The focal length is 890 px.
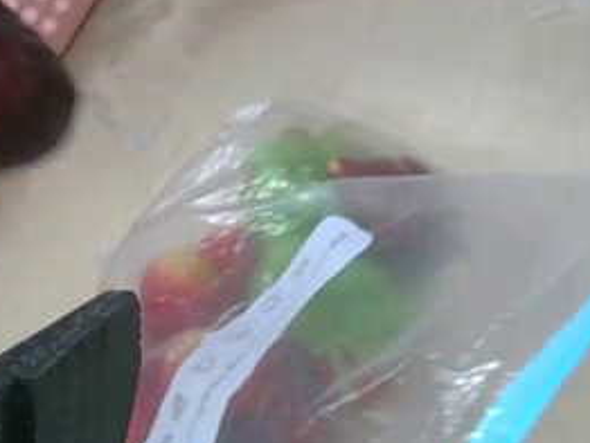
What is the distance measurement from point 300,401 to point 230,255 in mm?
90

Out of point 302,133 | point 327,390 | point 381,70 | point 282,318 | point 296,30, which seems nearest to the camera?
point 327,390

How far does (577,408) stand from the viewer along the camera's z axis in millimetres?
357

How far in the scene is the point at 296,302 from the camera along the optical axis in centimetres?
30.4

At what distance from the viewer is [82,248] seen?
0.52 m

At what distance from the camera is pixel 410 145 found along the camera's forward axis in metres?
0.43

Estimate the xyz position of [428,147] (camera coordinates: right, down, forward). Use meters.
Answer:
(0.065, -0.036, 0.424)

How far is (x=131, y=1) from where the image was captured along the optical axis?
555 millimetres

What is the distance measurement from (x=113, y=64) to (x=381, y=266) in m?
0.31

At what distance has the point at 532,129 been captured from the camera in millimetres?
398

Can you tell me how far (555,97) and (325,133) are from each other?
10.7 cm

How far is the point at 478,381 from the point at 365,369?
0.04m

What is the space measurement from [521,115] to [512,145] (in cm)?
1.5

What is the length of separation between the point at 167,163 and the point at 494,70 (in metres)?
0.19

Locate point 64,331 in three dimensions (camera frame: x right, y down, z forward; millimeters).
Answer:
(-31, 15, 125)

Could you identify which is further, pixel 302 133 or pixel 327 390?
pixel 302 133

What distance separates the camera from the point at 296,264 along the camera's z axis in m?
0.33

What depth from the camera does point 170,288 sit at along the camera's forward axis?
0.36 metres

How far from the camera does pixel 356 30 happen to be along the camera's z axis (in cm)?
46.3

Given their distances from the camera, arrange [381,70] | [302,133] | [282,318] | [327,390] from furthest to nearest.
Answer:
[381,70], [302,133], [282,318], [327,390]

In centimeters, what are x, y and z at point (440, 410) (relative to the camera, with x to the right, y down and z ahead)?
(4.0, 5.2, 24.3)

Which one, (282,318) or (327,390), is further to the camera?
(282,318)
